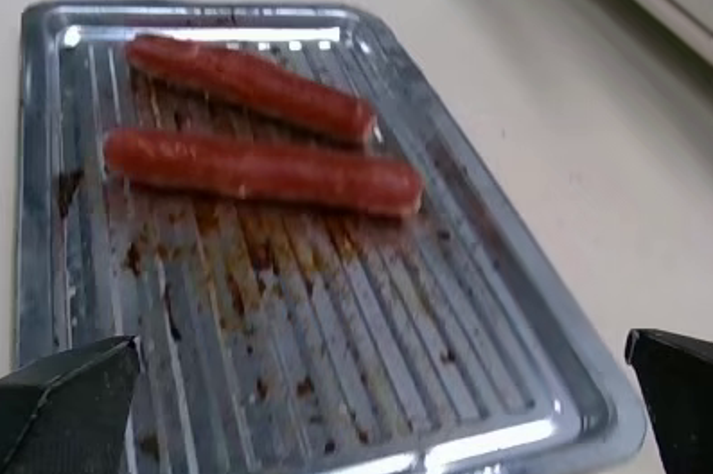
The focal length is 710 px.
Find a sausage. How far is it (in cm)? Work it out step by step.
Location: (234, 76)
Edge pixels: (131, 40), (374, 124)
Size in pixels = √((374 − 131)² + (124 − 40)²) = 257 px
True size ≈ 9.2 cm
Distance = focal length × true size / size in pixels = 710 × 9.2 / 257 = 25.4 cm
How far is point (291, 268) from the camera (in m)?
0.212
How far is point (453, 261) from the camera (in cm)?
22.2
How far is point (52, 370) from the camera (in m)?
0.079
